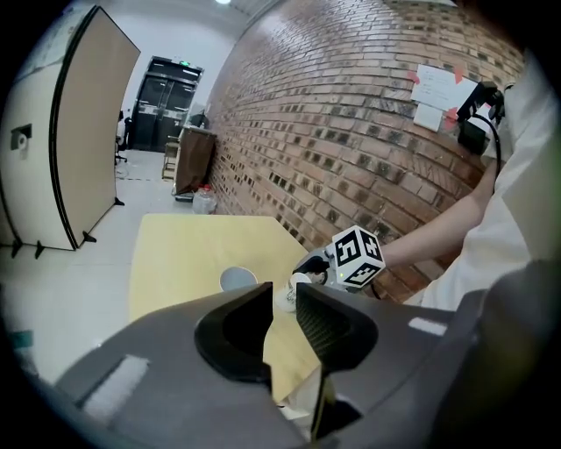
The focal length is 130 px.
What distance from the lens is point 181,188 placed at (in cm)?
151.5

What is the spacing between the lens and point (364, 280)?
202 mm

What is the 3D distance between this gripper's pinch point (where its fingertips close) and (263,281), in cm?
28.4

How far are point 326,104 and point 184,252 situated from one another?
0.82 m

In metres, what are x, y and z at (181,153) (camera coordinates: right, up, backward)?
(-1.244, 0.821, -1.295)

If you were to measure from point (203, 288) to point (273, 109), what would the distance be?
3.524 ft

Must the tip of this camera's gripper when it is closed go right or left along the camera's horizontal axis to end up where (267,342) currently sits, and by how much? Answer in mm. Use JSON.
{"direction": "left", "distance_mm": 38}

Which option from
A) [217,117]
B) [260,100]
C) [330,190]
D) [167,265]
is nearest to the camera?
[167,265]

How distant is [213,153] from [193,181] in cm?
57.2

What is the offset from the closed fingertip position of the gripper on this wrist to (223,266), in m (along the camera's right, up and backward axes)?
(-0.172, -0.079, -0.236)

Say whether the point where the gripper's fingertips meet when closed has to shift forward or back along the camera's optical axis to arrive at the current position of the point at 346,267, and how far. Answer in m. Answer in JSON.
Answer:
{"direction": "forward", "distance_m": 0.086}

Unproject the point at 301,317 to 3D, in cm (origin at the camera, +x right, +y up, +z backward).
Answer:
(1.6, -8.0, -9.4)

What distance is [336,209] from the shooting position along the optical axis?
19.68 inches

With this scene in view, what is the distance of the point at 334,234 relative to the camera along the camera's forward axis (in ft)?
1.66

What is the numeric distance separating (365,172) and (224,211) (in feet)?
4.21

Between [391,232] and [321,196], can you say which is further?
[321,196]

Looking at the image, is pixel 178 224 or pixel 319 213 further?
pixel 319 213

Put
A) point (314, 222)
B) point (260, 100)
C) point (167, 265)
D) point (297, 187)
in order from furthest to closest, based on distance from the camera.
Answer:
point (260, 100), point (297, 187), point (314, 222), point (167, 265)

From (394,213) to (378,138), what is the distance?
269 mm

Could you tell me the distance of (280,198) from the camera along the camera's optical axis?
0.72 meters

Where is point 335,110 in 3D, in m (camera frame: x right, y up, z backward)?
(0.238, 0.488, -0.471)

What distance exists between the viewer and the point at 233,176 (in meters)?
1.18

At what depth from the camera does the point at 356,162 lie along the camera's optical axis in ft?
1.43

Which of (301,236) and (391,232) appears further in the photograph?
(301,236)

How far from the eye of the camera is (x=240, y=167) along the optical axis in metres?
1.08

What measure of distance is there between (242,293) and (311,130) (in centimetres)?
71.0

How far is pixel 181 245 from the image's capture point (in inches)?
13.03
